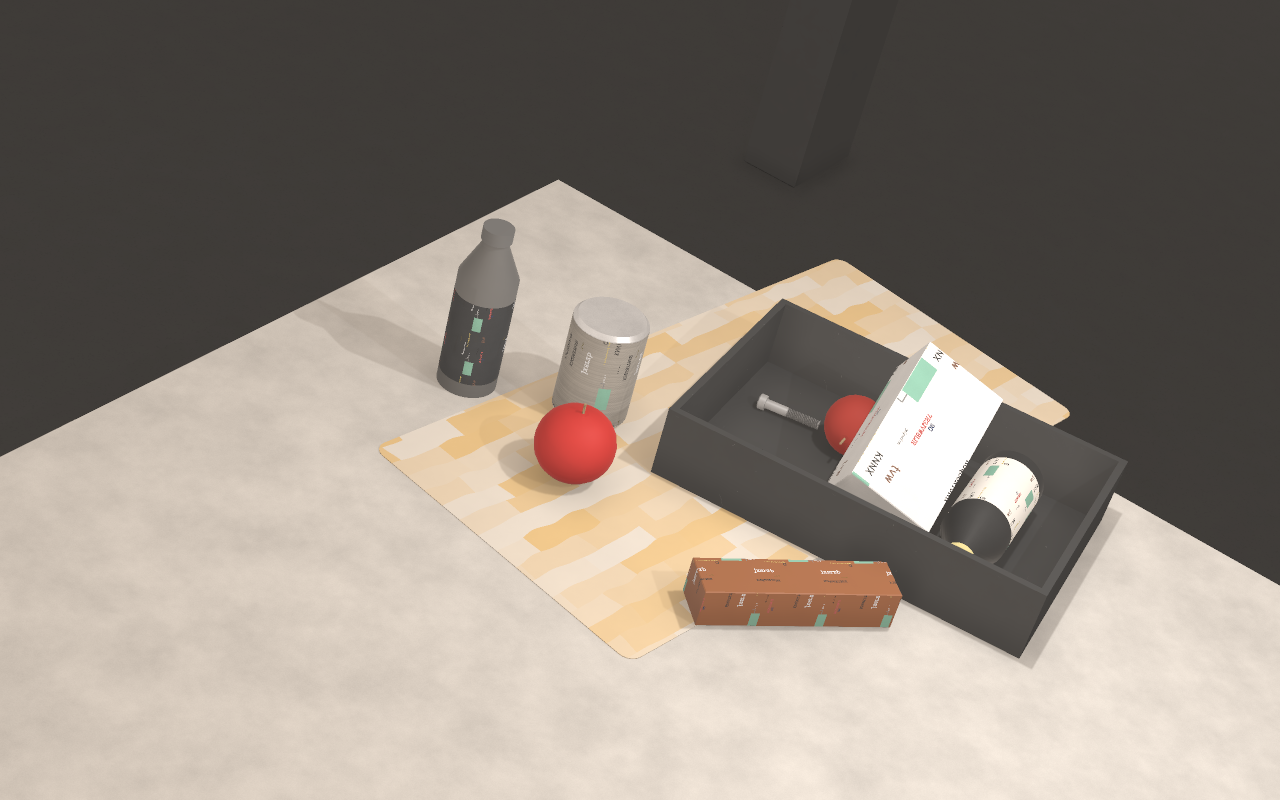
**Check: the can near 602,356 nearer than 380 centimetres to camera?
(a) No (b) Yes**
(b)

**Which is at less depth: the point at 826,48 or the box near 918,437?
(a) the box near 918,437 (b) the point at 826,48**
(a)

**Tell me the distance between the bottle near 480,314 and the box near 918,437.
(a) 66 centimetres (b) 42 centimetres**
(b)

